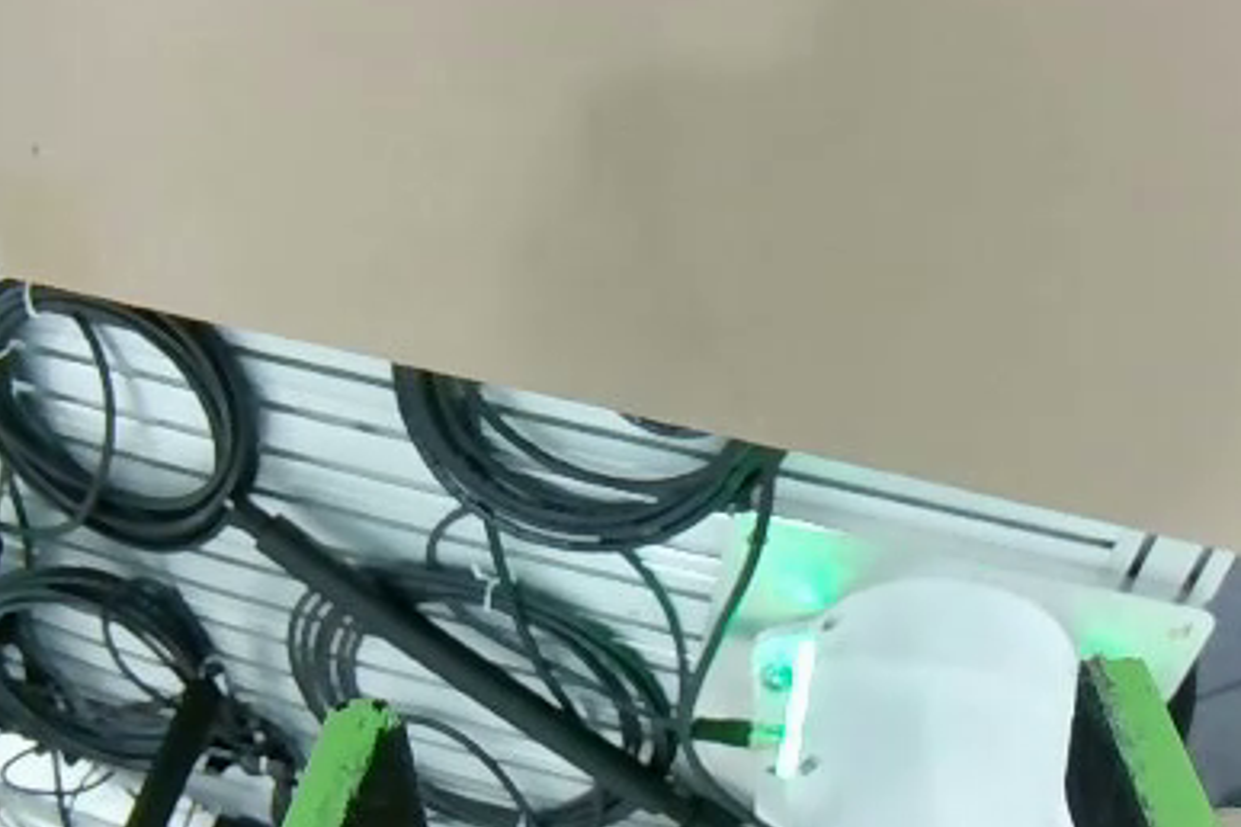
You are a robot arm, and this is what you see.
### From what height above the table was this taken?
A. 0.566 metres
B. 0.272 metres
B. 0.272 metres

